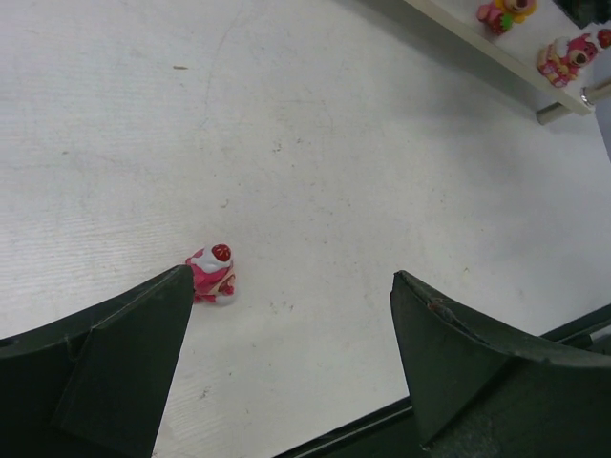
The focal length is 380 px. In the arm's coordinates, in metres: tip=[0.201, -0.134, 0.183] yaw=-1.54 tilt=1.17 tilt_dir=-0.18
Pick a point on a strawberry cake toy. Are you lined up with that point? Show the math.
Strawberry cake toy: pixel (211, 264)
Where the gripper would land, going straight down: (211, 296)
Gap right in the picture ≈ -0.006 m
Gap up in the picture ≈ 0.020 m
Picture right, in the arm's axes = (cos(yaw), sin(yaw)) = (cos(-1.54), sin(-1.54)) = (0.031, -1.000)
Picture up, in the arm's axes = (-sin(yaw), cos(yaw)) = (1.000, 0.031)
Move = gap right × picture right + gap up × picture up = -0.006 × (0.031, -1.000) + 0.020 × (1.000, 0.031) = (0.020, 0.007) m
Target = tip + move = (0.201, -0.134) + (0.020, 0.007) = (0.221, -0.127) m
Distance to move = √(0.020² + 0.007²) = 0.021 m
Lined up (within 0.02 m)? 0.021 ≥ 0.02, so no
